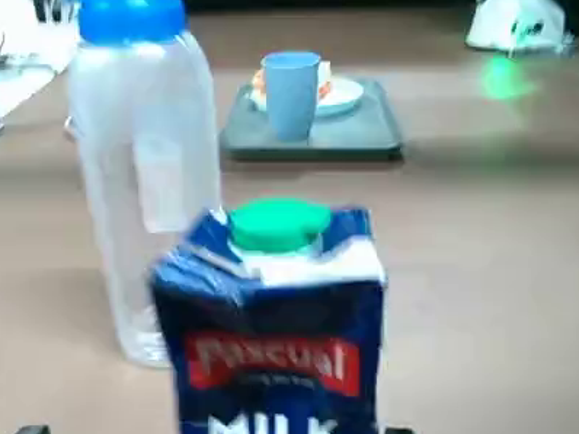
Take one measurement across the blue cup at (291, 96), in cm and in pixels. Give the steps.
Physical span ≈ 6.7 cm
Edge pixels: (266, 96), (316, 96)
Apparent span = 316 − 266 = 50 px
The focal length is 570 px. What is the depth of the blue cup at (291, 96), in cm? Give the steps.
Depth = focal length × physical span / apparent span = 570 × 6.7 / 50 = 76.4 cm
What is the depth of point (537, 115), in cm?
85.8
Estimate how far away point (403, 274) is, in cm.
51.1
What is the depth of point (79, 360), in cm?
43.1
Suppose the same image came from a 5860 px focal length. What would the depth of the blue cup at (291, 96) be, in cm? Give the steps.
Depth = focal length × physical span / apparent span = 5860 × 6.7 / 50 = 785.2 cm
